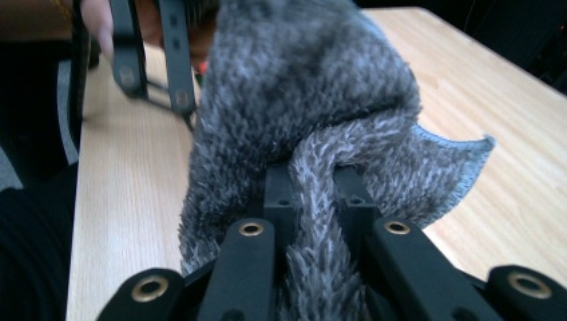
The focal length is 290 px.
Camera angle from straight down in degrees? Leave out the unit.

42

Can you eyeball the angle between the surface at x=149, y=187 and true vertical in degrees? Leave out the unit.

90

